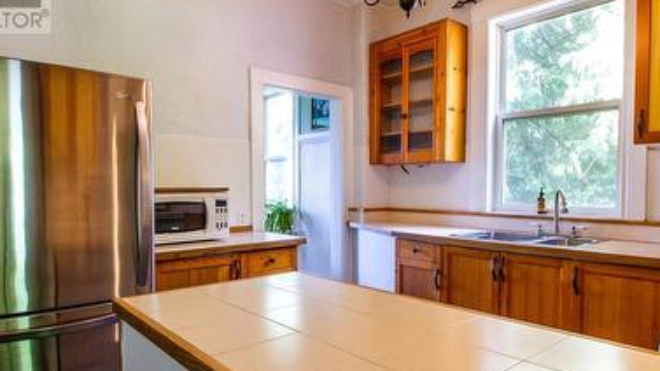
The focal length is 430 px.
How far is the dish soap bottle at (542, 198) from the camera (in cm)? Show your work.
Endpoints: (541, 187), (544, 214)
Real size ≈ 17.9 cm
Apparent size = √((544 − 541)² + (214 − 187)²) = 27 px
Depth = focal length × real size ÷ apparent size = 430 × 17.9 ÷ 27 = 285.1 cm
